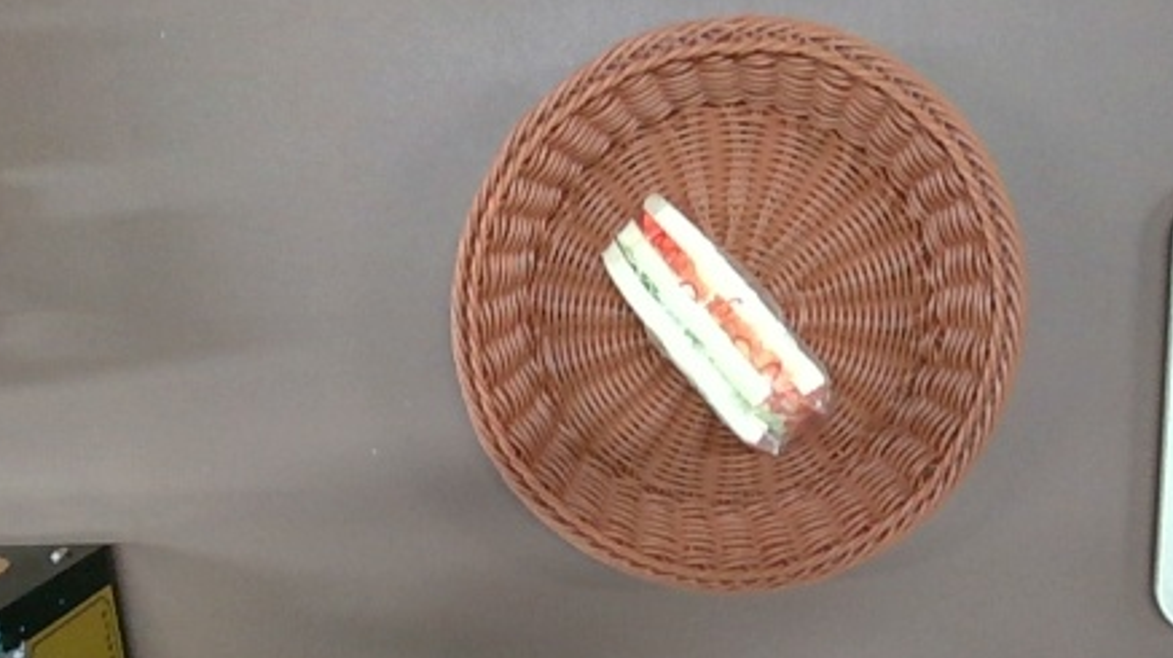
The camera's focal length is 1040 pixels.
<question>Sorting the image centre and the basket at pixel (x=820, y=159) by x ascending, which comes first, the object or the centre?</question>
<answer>the centre</answer>
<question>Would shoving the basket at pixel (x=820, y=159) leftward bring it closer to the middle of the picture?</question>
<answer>yes</answer>
